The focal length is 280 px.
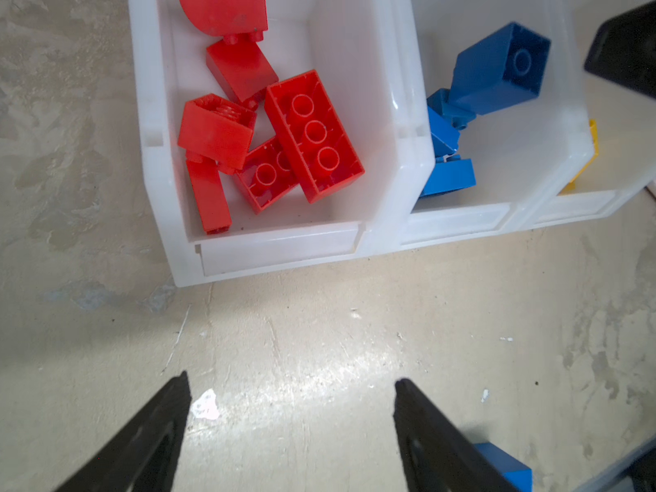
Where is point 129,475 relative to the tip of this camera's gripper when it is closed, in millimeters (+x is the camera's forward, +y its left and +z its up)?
(-35, 33, -1)

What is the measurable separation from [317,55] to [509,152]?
0.499 ft

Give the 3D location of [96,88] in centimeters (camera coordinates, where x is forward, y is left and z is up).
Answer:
(15.1, 14.3, 9.1)

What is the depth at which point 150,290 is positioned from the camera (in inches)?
6.19

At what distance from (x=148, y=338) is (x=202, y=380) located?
4.1 cm

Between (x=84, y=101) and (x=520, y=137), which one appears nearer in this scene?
(x=84, y=101)

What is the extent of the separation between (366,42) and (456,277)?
18.1cm

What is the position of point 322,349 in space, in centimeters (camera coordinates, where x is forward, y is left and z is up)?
(19.8, 0.6, -6.9)

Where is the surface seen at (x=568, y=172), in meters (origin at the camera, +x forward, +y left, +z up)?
(0.192, -0.148, 0.043)

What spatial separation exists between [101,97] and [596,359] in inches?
18.27

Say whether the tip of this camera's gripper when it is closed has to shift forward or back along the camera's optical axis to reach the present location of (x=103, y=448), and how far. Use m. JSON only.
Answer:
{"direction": "back", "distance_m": 0.035}

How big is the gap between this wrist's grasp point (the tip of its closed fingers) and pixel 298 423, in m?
0.114

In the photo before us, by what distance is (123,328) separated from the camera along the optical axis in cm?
15.1

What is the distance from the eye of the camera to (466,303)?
24.9 cm

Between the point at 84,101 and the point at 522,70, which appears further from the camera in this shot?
the point at 522,70

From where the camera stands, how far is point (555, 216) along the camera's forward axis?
23.0 cm

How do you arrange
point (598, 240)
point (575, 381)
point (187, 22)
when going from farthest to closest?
point (598, 240), point (575, 381), point (187, 22)

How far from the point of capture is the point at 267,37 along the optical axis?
0.632ft

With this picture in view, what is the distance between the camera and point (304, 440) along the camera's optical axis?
0.189 meters

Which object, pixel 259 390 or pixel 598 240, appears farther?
pixel 598 240

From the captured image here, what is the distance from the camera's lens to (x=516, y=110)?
206mm

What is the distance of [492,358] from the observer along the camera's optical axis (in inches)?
10.06

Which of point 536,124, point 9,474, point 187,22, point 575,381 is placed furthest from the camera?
point 575,381

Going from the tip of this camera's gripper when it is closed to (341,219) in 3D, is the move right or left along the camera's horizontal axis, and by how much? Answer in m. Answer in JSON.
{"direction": "right", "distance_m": 0.021}

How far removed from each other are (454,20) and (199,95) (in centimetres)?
21.0

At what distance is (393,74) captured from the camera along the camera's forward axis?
14.0 cm

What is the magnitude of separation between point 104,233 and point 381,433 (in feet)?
0.744
